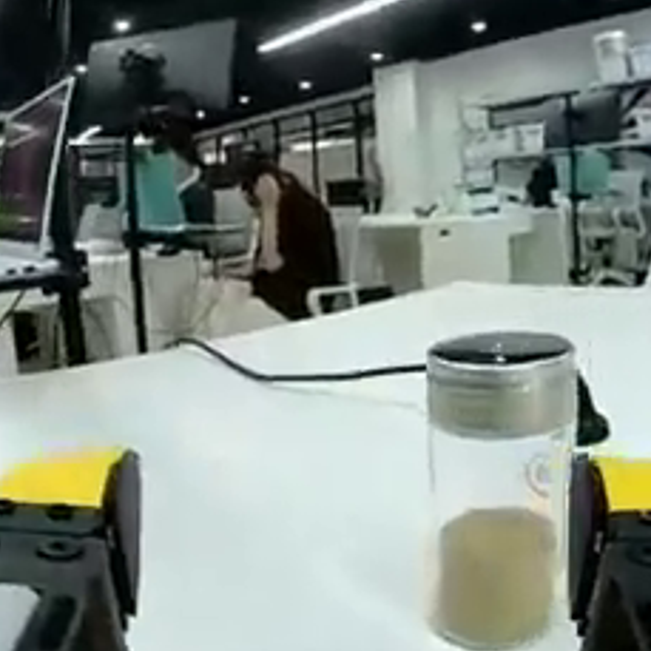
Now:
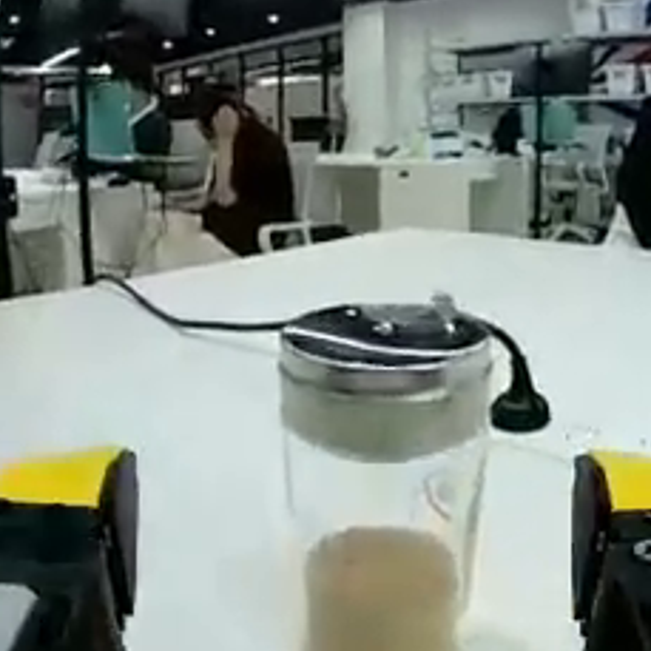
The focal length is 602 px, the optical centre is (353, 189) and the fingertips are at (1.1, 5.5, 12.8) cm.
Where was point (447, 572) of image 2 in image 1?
[549, 538]
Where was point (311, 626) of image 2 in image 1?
[443, 590]
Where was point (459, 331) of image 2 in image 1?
[548, 342]
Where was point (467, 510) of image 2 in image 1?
[559, 484]
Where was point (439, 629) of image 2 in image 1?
[544, 585]
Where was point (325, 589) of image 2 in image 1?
[455, 558]
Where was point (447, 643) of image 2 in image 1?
[547, 601]
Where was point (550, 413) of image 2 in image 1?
[608, 430]
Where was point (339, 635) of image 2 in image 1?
[467, 594]
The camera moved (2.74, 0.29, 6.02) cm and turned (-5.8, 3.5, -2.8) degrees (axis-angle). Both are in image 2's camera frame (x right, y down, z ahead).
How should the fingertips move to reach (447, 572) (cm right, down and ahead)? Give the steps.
In image 1: (549, 538)
Lens distortion: large, but it mostly cancels out here
With the camera's turn undone = (549, 538) rotated by (5.8, -3.5, 2.8) degrees = (486, 463)
Disparity in y = 463 − 572 = -109 px
Pixels from centre = 463 − 189 = 274 px
Depth = (focal length × move down − pixels from centre × move ahead) ÷ disparity = (602 × 0.29 − 274 × 6.02) ÷ (-109) = (174.58 − 1649.48) ÷ (-109) = -1474.9 ÷ (-109) = 13.5 cm
Right of the camera ≈ 2.5 cm
Down from the camera ≈ 10.2 cm
Offset = (right, down, depth) − fingertips = (2.5, 10.2, 13.5) − (1.1, 5.5, 12.8) = (1.4, 4.7, 0.7) cm
Between the fingers? no
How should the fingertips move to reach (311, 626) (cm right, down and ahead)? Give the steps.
In image 1: (443, 590)
Lens distortion: large, but it mostly cancels out here
With the camera's turn undone = (443, 590) rotated by (5.8, -3.5, 2.8) degrees = (385, 508)
Disparity in y = 508 − 626 = -118 px
Pixels from centre = 508 − 189 = 319 px
Depth = (focal length × move down − pixels from centre × move ahead) ÷ disparity = (602 × 0.29 − 319 × 6.02) ÷ (-118) = (174.58 − 1920.38) ÷ (-118) = -1745.8 ÷ (-118) = 14.8 cm
Right of the camera ≈ -1.3 cm
Down from the camera ≈ 13.4 cm
Offset = (right, down, depth) − fingertips = (-1.3, 13.4, 14.8) − (1.1, 5.5, 12.8) = (-2.4, 7.9, 2.0) cm
Between the fingers? no
